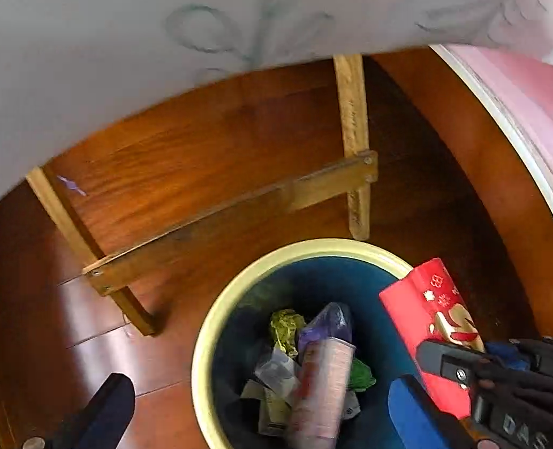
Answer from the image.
<question>How much farther into the scene does the spot at x=359, y=200 lie than the spot at x=233, y=296?</question>
<answer>Approximately 22.3 centimeters.</answer>
<question>Tell me the distance from the viewpoint to the spot at x=6, y=216.</question>
<answer>Close to 54.7 centimeters.</answer>
<question>How far do you reckon the spot at x=263, y=280 is from the spot at x=359, y=200?</question>
<answer>Looks like 25.3 centimeters.</answer>
<question>How far back from the lens is the spot at x=41, y=343?</question>
<answer>The depth is 45.3 centimeters.</answer>
<question>Depth reading at the spot at x=421, y=366?</question>
<answer>Maybe 15.3 centimeters.</answer>
<question>Which is the more faraway one, the spot at x=263, y=280 or the spot at x=135, y=162?</question>
<answer>That's the spot at x=135, y=162.</answer>
